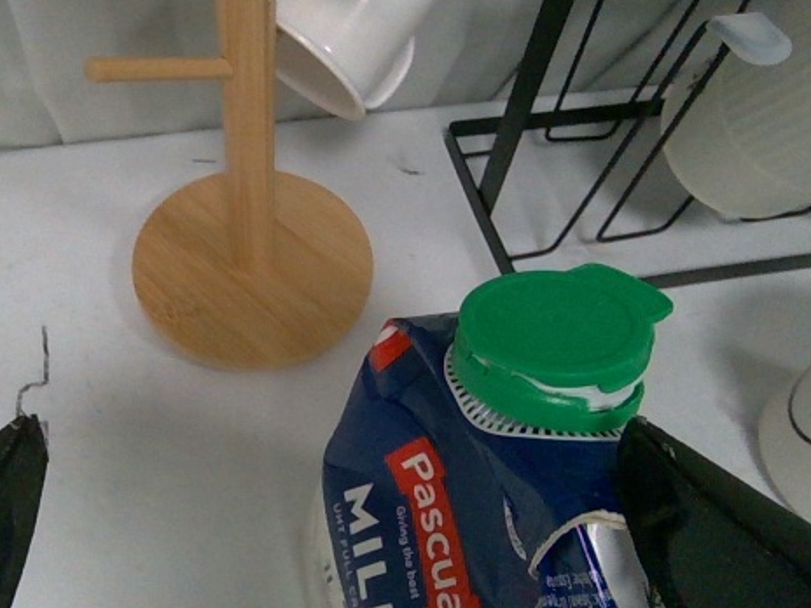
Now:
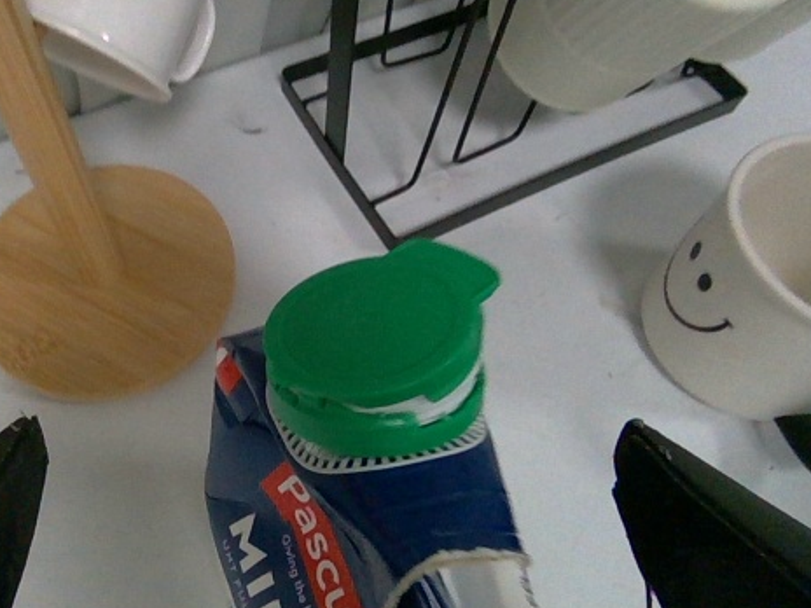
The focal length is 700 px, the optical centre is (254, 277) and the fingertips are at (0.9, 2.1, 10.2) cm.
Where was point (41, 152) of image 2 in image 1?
[245, 136]
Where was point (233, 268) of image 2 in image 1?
[369, 284]
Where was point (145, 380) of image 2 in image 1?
[271, 361]
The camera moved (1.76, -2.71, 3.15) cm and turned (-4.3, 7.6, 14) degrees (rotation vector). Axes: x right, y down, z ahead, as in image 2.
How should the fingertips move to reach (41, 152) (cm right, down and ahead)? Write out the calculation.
In image 1: (245, 136)
Lens distortion: small
Corrected for the turn = (245, 136) rotated by (4.3, -7.6, -14) degrees = (110, 97)
Shift in x = 110 - 41 = 69 px
Pixels from centre = 110 - 254 = -144 px
Depth = (focal length · move right - pixels from centre · move ahead) / shift = (700 · 1.76 - (-144) · 3.15) / 69 = (1232 - (-453.6)) / 69 = 1685.6 / 69 = 24.4 cm
Right of the camera = (x - centre x) · depth / focal length = (41 - 254) · 24.4 / 700 = -7.4 cm
Down from the camera = (y - centre y) · depth / focal length = (152 - 277) · 24.4 / 700 = -4.4 cm
From the fingertips = (right, down, depth) - fingertips = (-7.4, -4.4, 24.4) - (0.9, 2.1, 10.2) = (-8.3, -6.5, 14.2) cm
Between the fingers? no
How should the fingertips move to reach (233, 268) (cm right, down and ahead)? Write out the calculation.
In image 1: (369, 284)
Lens distortion: small
Corrected for the turn = (369, 284) rotated by (4.3, -7.6, -14) degrees = (268, 216)
Shift in y = 216 - 268 = -52 px
Pixels from centre = 216 - 277 = -61 px
Depth = (focal length · move down - pixels from centre · move ahead) / shift = (700 · (-2.71) - (-61) · 3.15) / (-52) = (-1897 - (-192.15)) / (-52) = -1704.85 / (-52) = 32.8 cm
Right of the camera = (x - centre x) · depth / focal length = (233 - 254) · 32.8 / 700 = -1.0 cm
Down from the camera = (y - centre y) · depth / focal length = (268 - 277) · 32.8 / 700 = -0.4 cm
From the fingertips = (right, down, depth) - fingertips = (-1.0, -0.4, 32.8) - (0.9, 2.1, 10.2) = (-1.9, -2.5, 22.6) cm
Between the fingers? no
